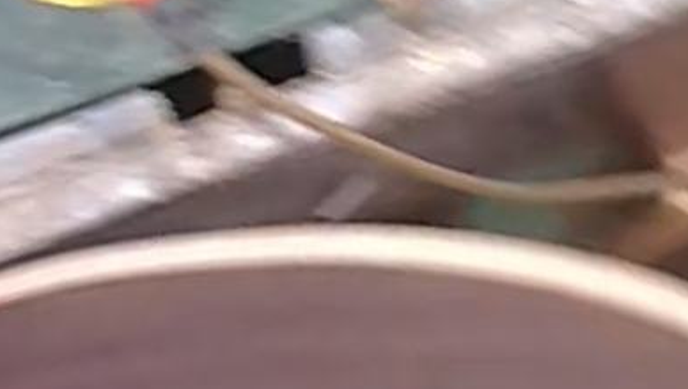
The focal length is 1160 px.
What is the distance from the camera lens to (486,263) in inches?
16.56

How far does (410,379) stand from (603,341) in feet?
0.27

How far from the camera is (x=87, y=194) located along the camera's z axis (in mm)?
712

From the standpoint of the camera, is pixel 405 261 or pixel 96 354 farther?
pixel 96 354

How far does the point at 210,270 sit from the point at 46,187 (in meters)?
0.30

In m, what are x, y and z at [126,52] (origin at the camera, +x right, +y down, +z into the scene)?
(-0.142, -0.093, 0.752)

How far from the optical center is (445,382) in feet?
1.49

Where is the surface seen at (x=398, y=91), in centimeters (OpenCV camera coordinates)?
(3.4, -6.6, 74.7)

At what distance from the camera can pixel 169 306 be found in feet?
1.53

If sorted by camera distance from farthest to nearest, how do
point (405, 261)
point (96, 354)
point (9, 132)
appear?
point (9, 132) → point (96, 354) → point (405, 261)

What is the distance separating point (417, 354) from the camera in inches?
17.79

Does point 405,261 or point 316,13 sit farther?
point 316,13

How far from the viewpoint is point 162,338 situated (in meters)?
0.48

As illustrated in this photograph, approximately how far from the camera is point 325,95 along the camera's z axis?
0.75 m

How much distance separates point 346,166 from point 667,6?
24.1 centimetres

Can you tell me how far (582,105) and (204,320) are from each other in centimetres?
54.7

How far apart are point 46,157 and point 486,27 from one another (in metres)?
0.30

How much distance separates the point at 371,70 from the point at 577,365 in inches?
14.28

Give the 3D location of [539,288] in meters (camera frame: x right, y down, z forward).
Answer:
(0.070, 0.034, 0.418)

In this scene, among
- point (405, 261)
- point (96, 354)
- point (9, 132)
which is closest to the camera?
point (405, 261)

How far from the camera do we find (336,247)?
43.3 cm

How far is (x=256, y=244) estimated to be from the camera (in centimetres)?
43.8
